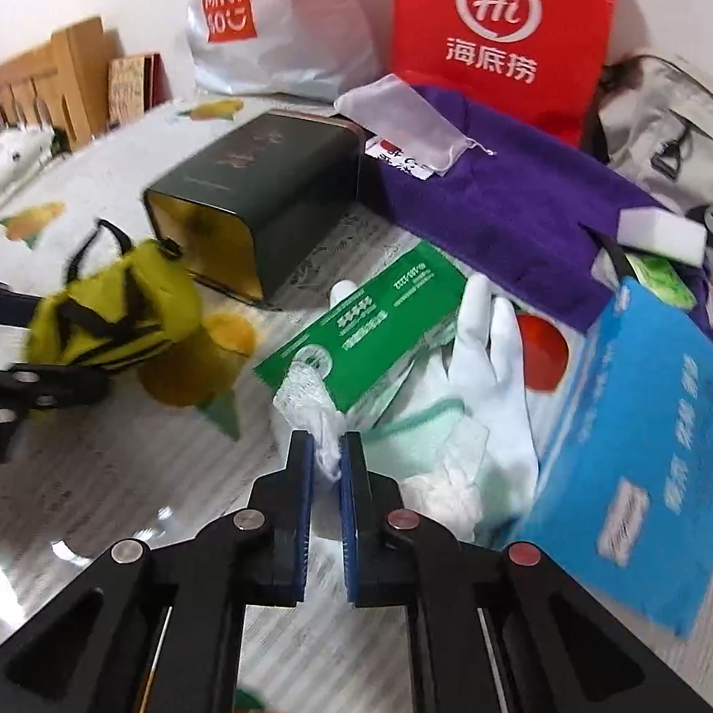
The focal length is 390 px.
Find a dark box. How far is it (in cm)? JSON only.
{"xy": [248, 207], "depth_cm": 16.6}
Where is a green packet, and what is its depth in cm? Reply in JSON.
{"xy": [365, 342], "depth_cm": 17.8}
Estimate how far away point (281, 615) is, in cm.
12.2
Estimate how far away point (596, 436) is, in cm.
10.8
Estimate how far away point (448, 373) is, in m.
0.180
